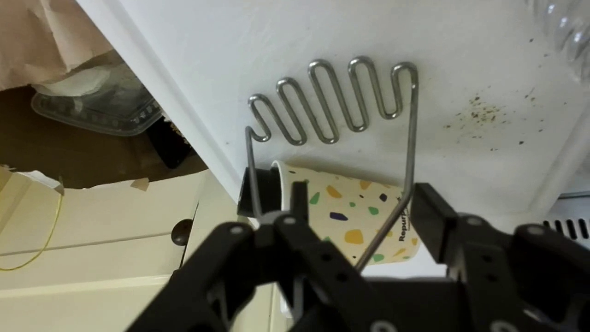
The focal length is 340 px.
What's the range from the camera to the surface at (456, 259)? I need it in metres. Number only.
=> 0.104
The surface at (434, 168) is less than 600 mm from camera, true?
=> yes
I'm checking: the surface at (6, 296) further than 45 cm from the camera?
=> yes
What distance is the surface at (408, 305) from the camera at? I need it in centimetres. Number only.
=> 8.6
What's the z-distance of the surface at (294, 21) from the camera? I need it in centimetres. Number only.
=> 17.0
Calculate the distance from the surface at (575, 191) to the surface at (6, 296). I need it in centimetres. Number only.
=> 113.8
